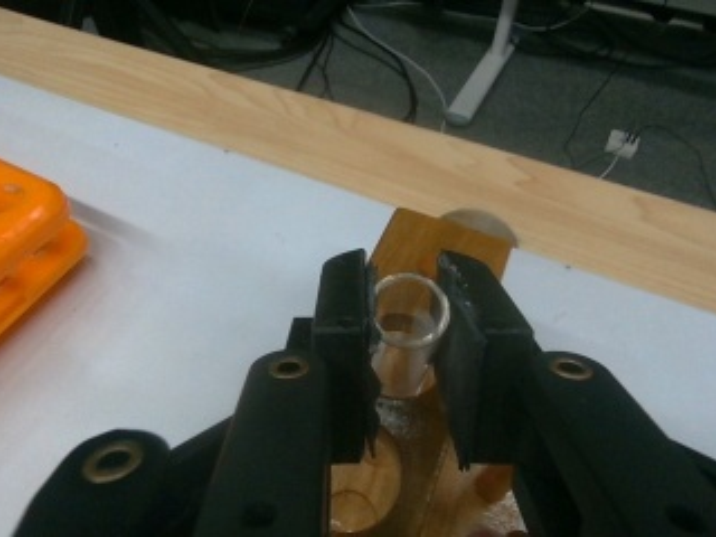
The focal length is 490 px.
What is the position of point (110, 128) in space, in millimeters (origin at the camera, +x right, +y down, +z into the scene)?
(-154, -87, 300)

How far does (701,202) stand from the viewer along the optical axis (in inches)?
45.96

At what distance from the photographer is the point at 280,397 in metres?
0.064

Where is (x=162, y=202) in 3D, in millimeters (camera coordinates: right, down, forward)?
(-106, -36, 262)

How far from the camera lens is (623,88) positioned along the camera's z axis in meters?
1.443

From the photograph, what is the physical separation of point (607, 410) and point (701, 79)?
183.2 cm

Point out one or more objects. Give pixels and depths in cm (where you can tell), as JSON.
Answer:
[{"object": "clear glass tube", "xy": [410, 325]}, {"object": "wooden rack", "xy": [417, 251], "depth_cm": 13.4}]

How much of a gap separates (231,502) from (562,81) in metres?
1.644

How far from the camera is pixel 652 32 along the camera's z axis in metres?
1.627

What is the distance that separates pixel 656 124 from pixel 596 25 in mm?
529

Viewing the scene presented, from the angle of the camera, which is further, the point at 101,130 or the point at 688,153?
the point at 688,153

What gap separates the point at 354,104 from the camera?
1393 millimetres

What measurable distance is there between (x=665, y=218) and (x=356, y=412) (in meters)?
0.285

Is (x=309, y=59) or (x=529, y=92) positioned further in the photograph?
(x=309, y=59)

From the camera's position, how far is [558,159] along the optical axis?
1.245 meters

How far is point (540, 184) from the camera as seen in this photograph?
0.304 metres

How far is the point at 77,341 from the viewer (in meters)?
0.211

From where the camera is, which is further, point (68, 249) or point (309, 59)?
point (309, 59)
